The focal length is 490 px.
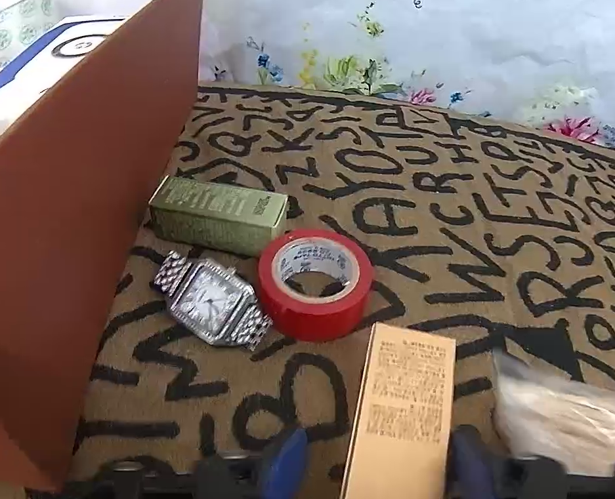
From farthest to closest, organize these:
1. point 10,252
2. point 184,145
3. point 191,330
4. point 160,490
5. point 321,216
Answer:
point 184,145 > point 321,216 > point 191,330 > point 10,252 > point 160,490

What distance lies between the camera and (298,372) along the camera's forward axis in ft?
0.602

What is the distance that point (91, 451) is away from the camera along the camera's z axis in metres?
0.150

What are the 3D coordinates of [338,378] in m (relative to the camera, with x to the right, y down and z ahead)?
(0.011, 0.049, 0.183)

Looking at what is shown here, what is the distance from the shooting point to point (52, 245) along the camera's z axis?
0.433ft

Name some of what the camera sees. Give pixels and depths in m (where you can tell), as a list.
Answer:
- green box (220,214): 0.213 m
- silver watch (213,299): 0.193 m
- brown open box (25,240): 0.114 m
- red tape roll (315,283)

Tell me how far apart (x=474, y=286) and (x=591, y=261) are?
0.091 m

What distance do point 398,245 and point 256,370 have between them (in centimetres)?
10.0

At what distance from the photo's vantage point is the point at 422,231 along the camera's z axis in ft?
0.831

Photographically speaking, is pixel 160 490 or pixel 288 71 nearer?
pixel 160 490

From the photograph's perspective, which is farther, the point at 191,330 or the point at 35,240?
the point at 191,330

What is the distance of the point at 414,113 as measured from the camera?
0.365m

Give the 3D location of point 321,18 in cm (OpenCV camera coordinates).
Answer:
(0.5, -18.5, 35.9)

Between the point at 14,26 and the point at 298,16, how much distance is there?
0.704 ft

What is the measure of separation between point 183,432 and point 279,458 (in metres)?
0.075

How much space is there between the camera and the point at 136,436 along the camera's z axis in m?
0.157

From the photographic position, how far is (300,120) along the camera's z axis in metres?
0.329

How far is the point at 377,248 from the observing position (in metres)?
0.236
